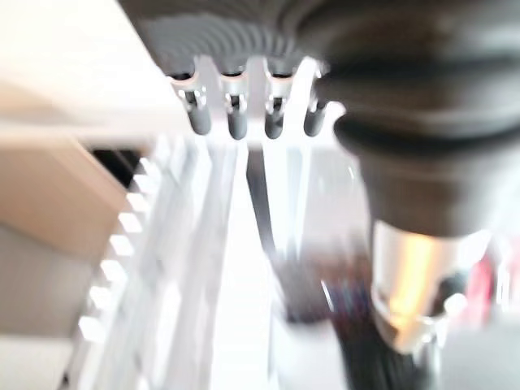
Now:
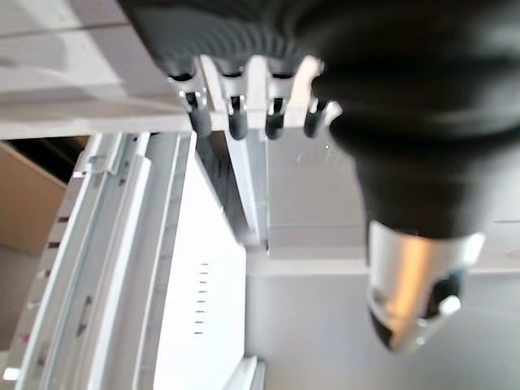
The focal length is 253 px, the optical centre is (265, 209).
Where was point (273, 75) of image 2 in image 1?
on the gripper
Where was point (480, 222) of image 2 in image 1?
on the gripper
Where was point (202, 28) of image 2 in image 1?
on the gripper
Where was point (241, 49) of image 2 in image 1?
on the gripper
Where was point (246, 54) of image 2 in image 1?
on the gripper
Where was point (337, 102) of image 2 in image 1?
on the gripper
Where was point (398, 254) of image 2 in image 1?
on the gripper
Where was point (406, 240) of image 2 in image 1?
on the gripper
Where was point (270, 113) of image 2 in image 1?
on the gripper
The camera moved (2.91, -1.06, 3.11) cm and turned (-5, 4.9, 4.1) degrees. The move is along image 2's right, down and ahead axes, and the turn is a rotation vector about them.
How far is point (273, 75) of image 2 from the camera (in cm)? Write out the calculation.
In image 1: it moves with the camera, so can't triangulate
Depth ≈ 12.4 cm
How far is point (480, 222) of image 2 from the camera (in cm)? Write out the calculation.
In image 1: it moves with the camera, so can't triangulate
Depth ≈ 6.5 cm
